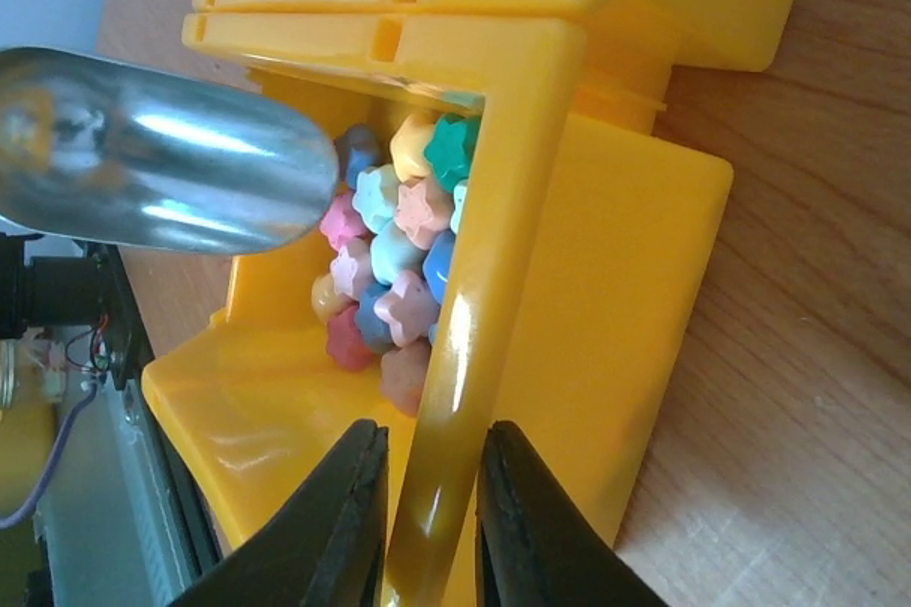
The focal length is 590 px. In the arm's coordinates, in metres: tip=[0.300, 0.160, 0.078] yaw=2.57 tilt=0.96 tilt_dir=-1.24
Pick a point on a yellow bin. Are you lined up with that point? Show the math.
Yellow bin: pixel (549, 29)
Going straight down, the gripper lands at: (565, 425)
Offset right in the image ≈ 0.030 m (measured in the arm's xy plane; from this camera angle, the point appears left of the landing spot)
Offset up in the image ≈ 0.059 m
Image right, in the arm's axes = (cos(yaw), sin(yaw)) = (cos(2.57), sin(2.57)) = (-0.841, 0.541)
Image up, in the arm's axes = (-sin(yaw), cos(yaw)) = (-0.541, -0.841)
Move = offset right × image right + offset up × image up = 0.030 × (-0.841, 0.541) + 0.059 × (-0.541, -0.841) = (-0.057, -0.033) m
New position = tip + move = (0.300, 0.160) + (-0.057, -0.033) = (0.243, 0.127) m
Length of the move = √((-0.057)² + (-0.033)²) = 0.066 m
Lined up (within 0.02 m)? 0.066 ≥ 0.02, so no
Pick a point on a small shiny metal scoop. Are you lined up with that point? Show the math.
Small shiny metal scoop: pixel (173, 134)
Going straight down, the gripper lands at: (565, 425)
Offset right in the image ≈ -0.113 m
Offset up in the image ≈ 0.075 m
Image right, in the arm's axes = (cos(yaw), sin(yaw)) = (cos(2.57), sin(2.57)) = (-0.841, 0.541)
Image up, in the arm's axes = (-sin(yaw), cos(yaw)) = (-0.541, -0.841)
Move = offset right × image right + offset up × image up = -0.113 × (-0.841, 0.541) + 0.075 × (-0.541, -0.841) = (0.054, -0.124) m
New position = tip + move = (0.300, 0.160) + (0.054, -0.124) = (0.354, 0.036) m
Length of the move = √(0.054² + (-0.124)²) = 0.135 m
Lined up (within 0.02 m)? 0.135 ≥ 0.02, so no
